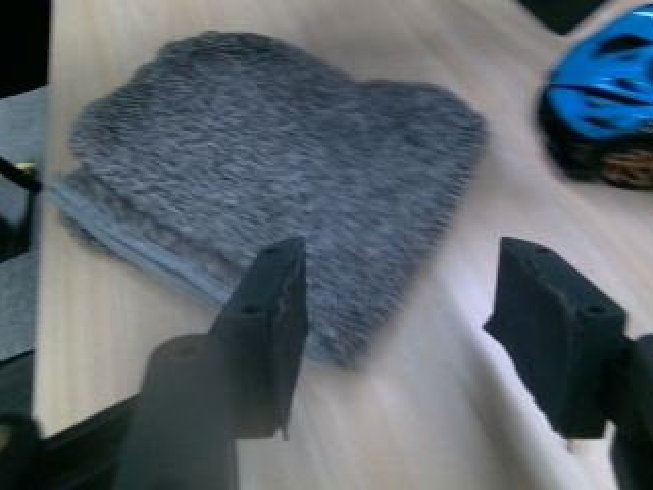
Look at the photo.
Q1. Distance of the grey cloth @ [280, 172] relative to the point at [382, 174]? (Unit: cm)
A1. about 4.0 cm

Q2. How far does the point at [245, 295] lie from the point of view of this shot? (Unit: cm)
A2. about 7.8 cm

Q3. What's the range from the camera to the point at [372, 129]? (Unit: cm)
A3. about 17.7 cm

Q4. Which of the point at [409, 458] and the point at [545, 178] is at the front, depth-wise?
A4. the point at [409, 458]

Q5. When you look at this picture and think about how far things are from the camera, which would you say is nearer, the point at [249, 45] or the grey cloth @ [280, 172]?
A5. the grey cloth @ [280, 172]

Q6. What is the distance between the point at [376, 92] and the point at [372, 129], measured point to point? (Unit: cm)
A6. about 2.3 cm

